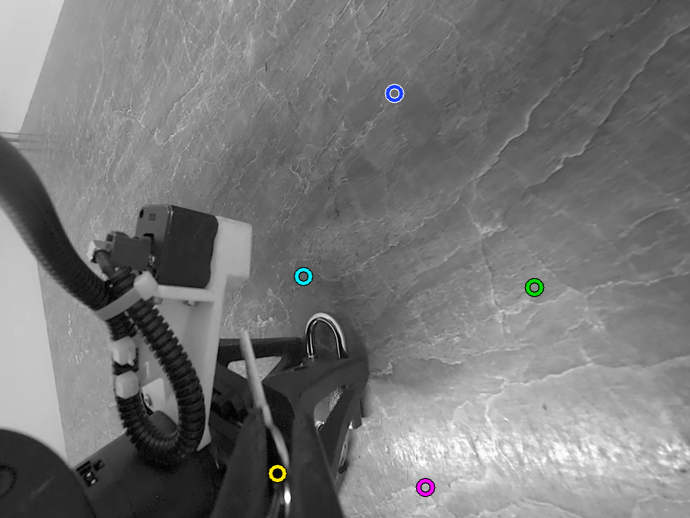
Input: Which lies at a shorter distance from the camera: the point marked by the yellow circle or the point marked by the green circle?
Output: The point marked by the yellow circle
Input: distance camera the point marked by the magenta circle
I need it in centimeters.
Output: 23.4 cm
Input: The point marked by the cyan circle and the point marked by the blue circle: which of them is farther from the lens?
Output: The point marked by the cyan circle
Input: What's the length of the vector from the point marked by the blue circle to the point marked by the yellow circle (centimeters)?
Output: 18.5 cm
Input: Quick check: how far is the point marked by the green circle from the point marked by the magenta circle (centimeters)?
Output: 11.9 cm
